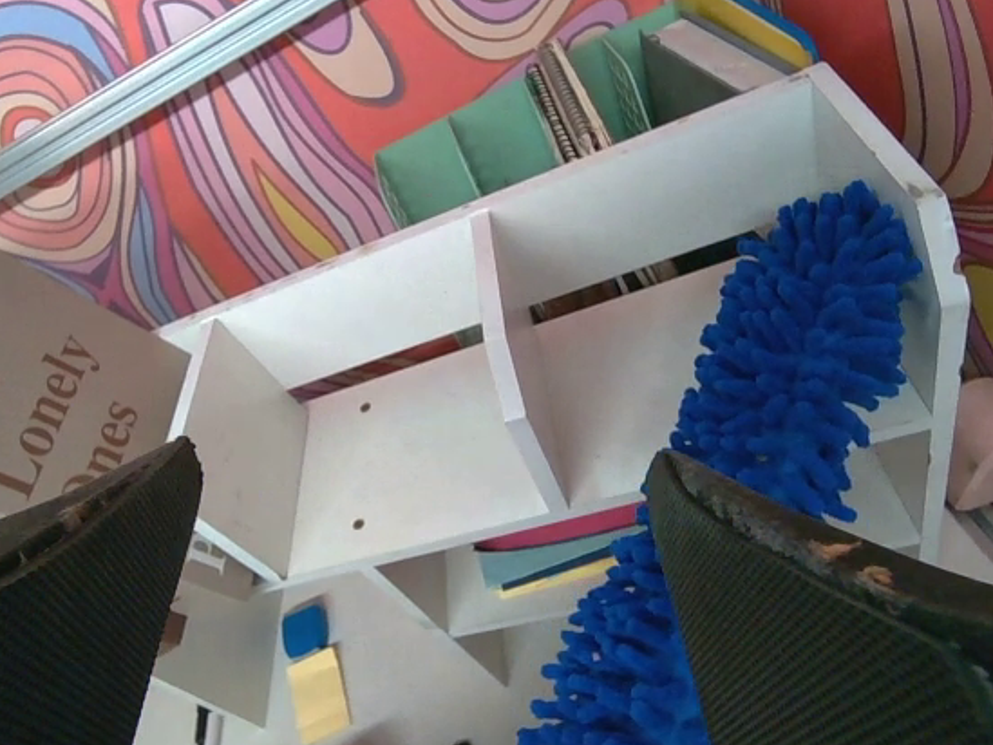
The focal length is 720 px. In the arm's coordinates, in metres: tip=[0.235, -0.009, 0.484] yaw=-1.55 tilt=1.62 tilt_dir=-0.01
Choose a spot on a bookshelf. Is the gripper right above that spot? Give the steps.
Bookshelf: at (534, 425)
Going straight down, the gripper lands at: (621, 711)
Gap right in the picture ≈ -0.017 m
Gap up in the picture ≈ 0.133 m
Picture right, in the arm's axes = (cos(yaw), sin(yaw)) = (cos(-1.55), sin(-1.55)) = (0.021, -1.000)
Picture up, in the arm's axes = (-sin(yaw), cos(yaw)) = (1.000, 0.021)
Move = gap right × picture right + gap up × picture up = -0.017 × (0.021, -1.000) + 0.133 × (1.000, 0.021) = (0.133, 0.020) m
Target = tip + move = (0.235, -0.009) + (0.133, 0.020) = (0.368, 0.011) m
Distance to move = √(0.133² + 0.020²) = 0.134 m
Lined up (within 0.02 m)? 0.134 ≥ 0.02, so no
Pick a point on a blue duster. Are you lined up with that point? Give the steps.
Blue duster: at (803, 342)
Going straight down, the gripper lands at: (621, 711)
Gap right in the picture ≈ 0.107 m
Gap up in the picture ≈ 0.133 m
Picture right, in the arm's axes = (cos(yaw), sin(yaw)) = (cos(-1.55), sin(-1.55)) = (0.021, -1.000)
Picture up, in the arm's axes = (-sin(yaw), cos(yaw)) = (1.000, 0.021)
Move = gap right × picture right + gap up × picture up = 0.107 × (0.021, -1.000) + 0.133 × (1.000, 0.021) = (0.135, -0.104) m
Target = tip + move = (0.235, -0.009) + (0.135, -0.104) = (0.370, -0.113) m
Distance to move = √(0.135² + (-0.104)²) = 0.170 m
Lined up (within 0.02 m)? 0.170 ≥ 0.02, so no
